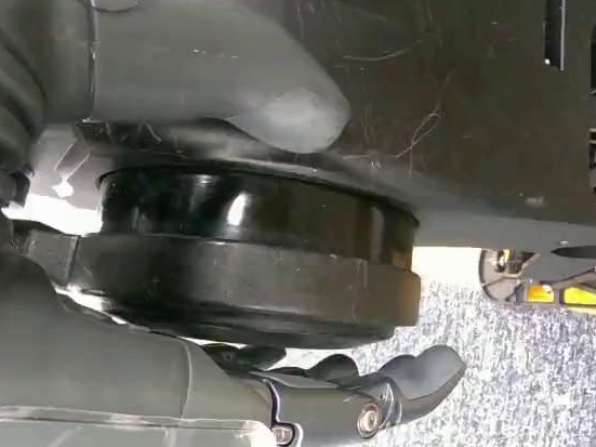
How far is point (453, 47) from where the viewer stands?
14.7 centimetres

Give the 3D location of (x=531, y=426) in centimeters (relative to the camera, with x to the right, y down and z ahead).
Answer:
(27.4, 23.9, 52.0)

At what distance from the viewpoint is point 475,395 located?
587mm

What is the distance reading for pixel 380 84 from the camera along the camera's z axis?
13.6 centimetres

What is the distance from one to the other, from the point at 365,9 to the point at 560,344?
0.51 metres

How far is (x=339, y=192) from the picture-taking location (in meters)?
0.13

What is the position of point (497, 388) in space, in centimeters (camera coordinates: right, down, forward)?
(25.1, 20.7, 56.5)

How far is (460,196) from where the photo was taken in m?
0.14

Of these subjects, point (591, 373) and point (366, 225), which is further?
point (591, 373)

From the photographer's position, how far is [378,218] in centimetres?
14.0

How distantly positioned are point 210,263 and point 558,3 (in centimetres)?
15.6

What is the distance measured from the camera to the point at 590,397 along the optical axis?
475mm

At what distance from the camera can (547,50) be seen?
0.17m

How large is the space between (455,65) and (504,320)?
0.51m

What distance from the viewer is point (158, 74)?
86mm

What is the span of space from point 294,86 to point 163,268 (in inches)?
2.35

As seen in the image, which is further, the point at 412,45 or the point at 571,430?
the point at 571,430

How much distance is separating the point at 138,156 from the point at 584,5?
17.0cm

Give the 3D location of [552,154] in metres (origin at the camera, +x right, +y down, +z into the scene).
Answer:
(0.090, -0.025, 0.158)

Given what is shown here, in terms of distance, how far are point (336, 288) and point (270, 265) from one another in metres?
0.02

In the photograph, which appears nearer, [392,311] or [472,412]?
[392,311]
